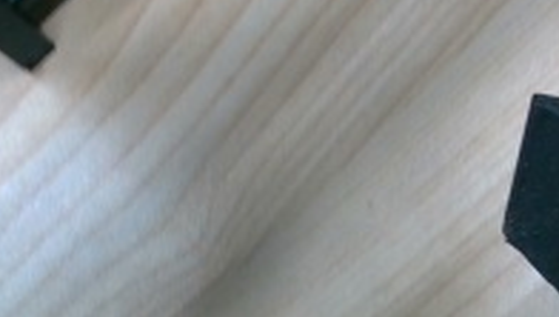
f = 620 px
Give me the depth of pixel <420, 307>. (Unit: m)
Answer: 0.131
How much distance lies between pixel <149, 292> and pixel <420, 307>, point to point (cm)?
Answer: 5.6
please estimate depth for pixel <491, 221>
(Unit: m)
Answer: 0.133
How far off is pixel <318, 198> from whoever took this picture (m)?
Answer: 0.138
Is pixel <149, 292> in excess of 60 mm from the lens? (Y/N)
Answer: Y
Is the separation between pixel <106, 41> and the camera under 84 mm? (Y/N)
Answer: N
